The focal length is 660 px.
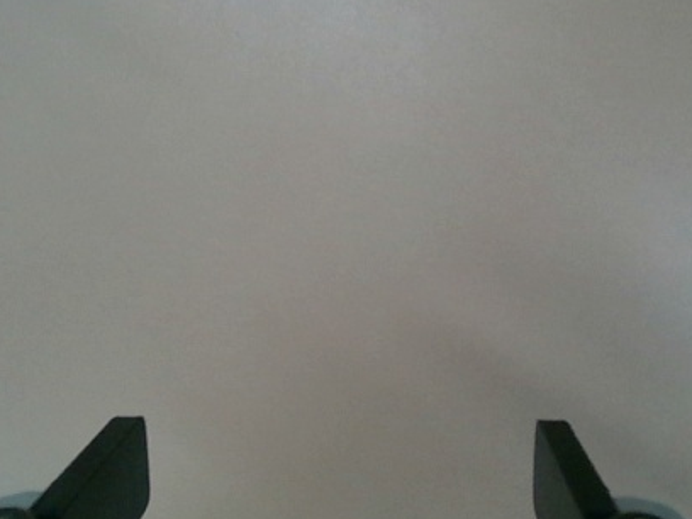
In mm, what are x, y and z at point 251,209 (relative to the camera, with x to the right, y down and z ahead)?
(-79, -43, 563)

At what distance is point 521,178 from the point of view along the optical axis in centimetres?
52.0

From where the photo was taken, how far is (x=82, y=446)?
2.090ft

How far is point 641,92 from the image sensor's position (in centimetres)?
49.1

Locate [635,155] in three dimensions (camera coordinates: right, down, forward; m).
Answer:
(0.228, -0.082, 0.502)

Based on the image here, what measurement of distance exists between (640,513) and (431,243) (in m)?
0.437

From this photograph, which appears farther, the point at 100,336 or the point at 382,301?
the point at 100,336

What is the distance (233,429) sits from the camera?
1.993ft

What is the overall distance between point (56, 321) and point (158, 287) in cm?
10.5

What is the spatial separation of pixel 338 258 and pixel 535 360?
0.608ft

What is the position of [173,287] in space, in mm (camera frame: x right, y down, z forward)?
(-150, 24, 589)

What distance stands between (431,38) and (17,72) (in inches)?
14.12

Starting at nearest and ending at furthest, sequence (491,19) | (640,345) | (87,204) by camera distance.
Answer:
(491,19), (640,345), (87,204)

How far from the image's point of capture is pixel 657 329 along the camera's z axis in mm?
527

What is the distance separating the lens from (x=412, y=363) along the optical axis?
567 mm

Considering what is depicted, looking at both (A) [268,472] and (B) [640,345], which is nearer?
(B) [640,345]

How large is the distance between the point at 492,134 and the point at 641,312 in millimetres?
189

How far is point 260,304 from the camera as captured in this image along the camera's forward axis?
1.899ft

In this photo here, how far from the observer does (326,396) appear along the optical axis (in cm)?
58.6

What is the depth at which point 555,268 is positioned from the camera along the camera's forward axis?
530 millimetres

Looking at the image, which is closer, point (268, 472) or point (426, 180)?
point (426, 180)

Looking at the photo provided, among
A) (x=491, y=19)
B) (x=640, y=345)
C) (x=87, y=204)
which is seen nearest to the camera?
(x=491, y=19)

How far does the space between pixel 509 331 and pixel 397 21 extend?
270 millimetres
